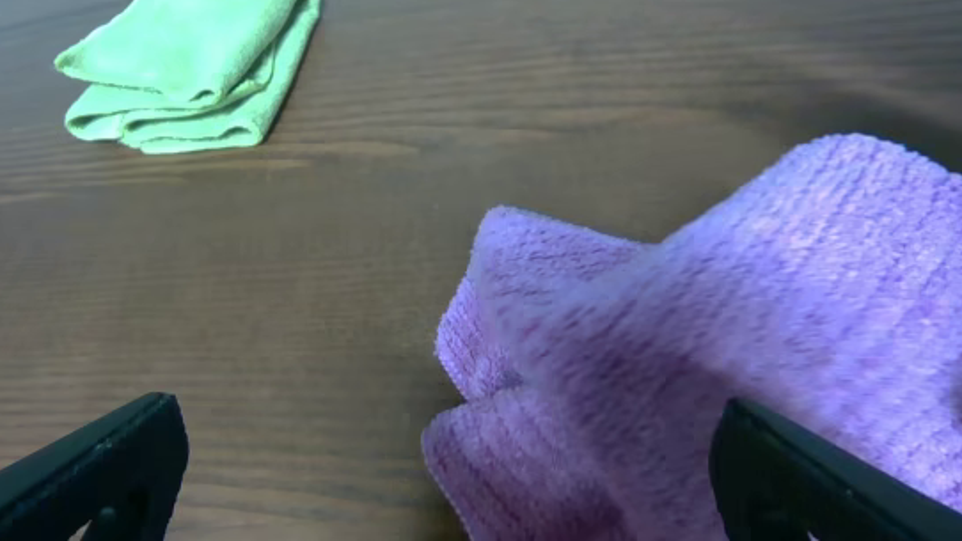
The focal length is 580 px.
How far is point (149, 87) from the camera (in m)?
0.348
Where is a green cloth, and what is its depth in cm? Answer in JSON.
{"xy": [187, 64], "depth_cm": 35.4}
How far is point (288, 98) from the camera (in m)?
0.360
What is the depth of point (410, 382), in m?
0.228
